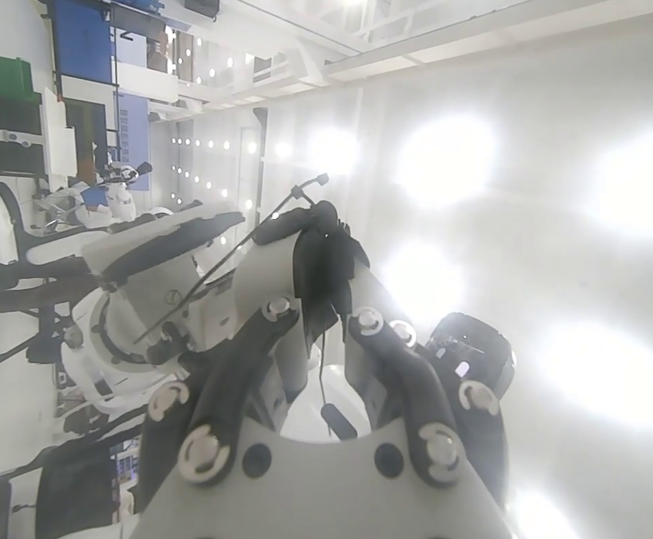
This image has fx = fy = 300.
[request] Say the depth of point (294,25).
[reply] 3.10 m
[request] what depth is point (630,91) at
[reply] 1.72 m
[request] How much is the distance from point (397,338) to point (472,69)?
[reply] 3.15 m
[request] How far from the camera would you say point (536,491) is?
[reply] 2.49 m
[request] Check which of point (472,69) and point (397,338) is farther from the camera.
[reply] point (472,69)
